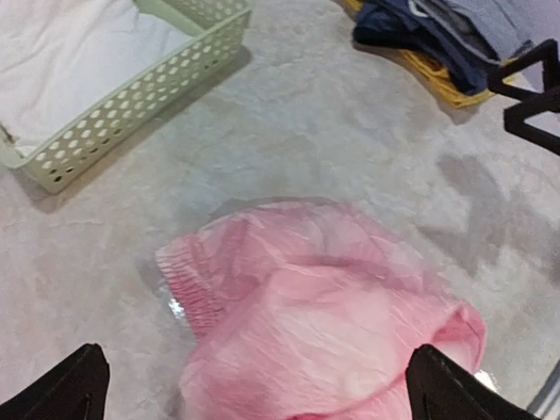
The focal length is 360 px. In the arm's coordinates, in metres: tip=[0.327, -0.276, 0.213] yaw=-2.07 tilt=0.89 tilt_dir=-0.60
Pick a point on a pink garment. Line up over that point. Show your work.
Pink garment: pixel (309, 304)
Going straight down, the gripper lands at: (232, 360)
Gap right in the image ≈ 0.042 m
Gap up in the image ≈ 0.032 m
Image right, in the arm's axes = (cos(yaw), sin(yaw)) = (cos(-2.07), sin(-2.07)) = (-0.479, -0.878)
Image up, in the arm's axes = (-sin(yaw), cos(yaw)) = (0.878, -0.479)
Move = gap right × image right + gap up × image up = 0.042 × (-0.479, -0.878) + 0.032 × (0.878, -0.479) = (0.008, -0.052) m
Goal = tip + move = (0.327, -0.276) + (0.008, -0.052) = (0.335, -0.328) m
Length of the move = √(0.008² + (-0.052)²) = 0.053 m
Lined up before moving (within 0.02 m)? 0.053 ≥ 0.02, so no
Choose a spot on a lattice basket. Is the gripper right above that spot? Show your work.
Lattice basket: pixel (200, 3)
Going straight down, the gripper lands at: (232, 360)
Gap right in the image ≈ -0.049 m
Gap up in the image ≈ 0.381 m
Image right, in the arm's axes = (cos(yaw), sin(yaw)) = (cos(-2.07), sin(-2.07)) = (-0.479, -0.878)
Image up, in the arm's axes = (-sin(yaw), cos(yaw)) = (0.878, -0.479)
Move = gap right × image right + gap up × image up = -0.049 × (-0.479, -0.878) + 0.381 × (0.878, -0.479) = (0.358, -0.139) m
Goal = tip + move = (0.327, -0.276) + (0.358, -0.139) = (0.685, -0.415) m
Length of the move = √(0.358² + (-0.139)²) = 0.384 m
Lined up (within 0.02 m)? 0.384 ≥ 0.02, so no
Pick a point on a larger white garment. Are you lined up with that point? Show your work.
Larger white garment: pixel (51, 30)
Going straight down, the gripper lands at: (232, 360)
Gap right in the image ≈ -0.224 m
Gap up in the image ≈ 0.322 m
Image right, in the arm's axes = (cos(yaw), sin(yaw)) = (cos(-2.07), sin(-2.07)) = (-0.479, -0.878)
Image up, in the arm's axes = (-sin(yaw), cos(yaw)) = (0.878, -0.479)
Move = gap right × image right + gap up × image up = -0.224 × (-0.479, -0.878) + 0.322 × (0.878, -0.479) = (0.390, 0.042) m
Goal = tip + move = (0.327, -0.276) + (0.390, 0.042) = (0.717, -0.234) m
Length of the move = √(0.390² + 0.042²) = 0.392 m
Lined up (within 0.02 m)? 0.392 ≥ 0.02, so no
